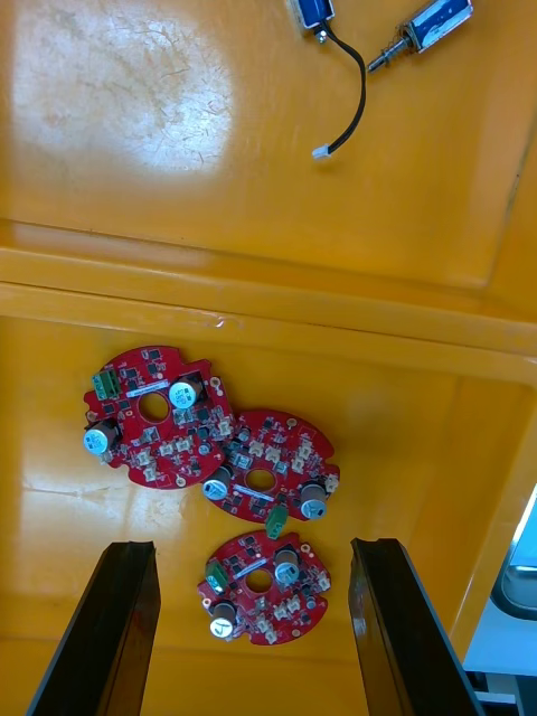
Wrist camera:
Along the viewing direction, how far away is the surface at (x=375, y=516)? In millimeters, please.
=> approx. 308mm
How far away does the surface at (x=19, y=399) sit from the point where this was shot? In millimeters, please.
=> approx. 271mm
Work out whether the surface at (x=200, y=605) or the surface at (x=341, y=374) is the more distant one.
=> the surface at (x=200, y=605)
closest to cam between the surface at (x=518, y=274) and the surface at (x=243, y=514)?
=> the surface at (x=518, y=274)
How far is the surface at (x=19, y=399) to the surface at (x=43, y=365)? In millimeters, please.
=> approx. 29mm
